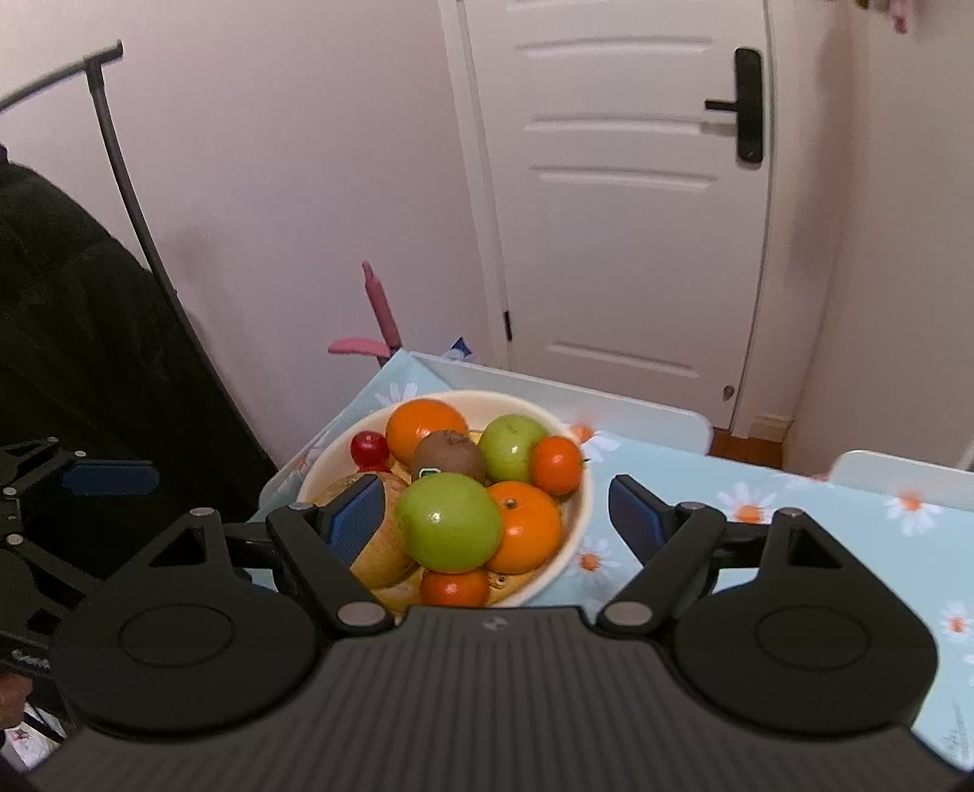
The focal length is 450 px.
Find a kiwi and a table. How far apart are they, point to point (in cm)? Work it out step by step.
Kiwi: at (447, 457), depth ≈ 27.1 cm
Table: at (812, 496), depth ≈ 26.1 cm
Difference in the image plane ≈ 26.2 cm
Depth difference = 27.1 − 26.1 = 1.0 cm
Total distance = √(difference in the image plane² + depth difference²) = √(26.2² + 1.0²) = 26.2 cm
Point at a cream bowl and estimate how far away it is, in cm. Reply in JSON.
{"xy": [574, 536], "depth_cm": 24.5}
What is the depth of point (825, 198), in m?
0.780
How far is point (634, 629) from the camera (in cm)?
5.4
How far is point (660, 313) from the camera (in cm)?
119.7
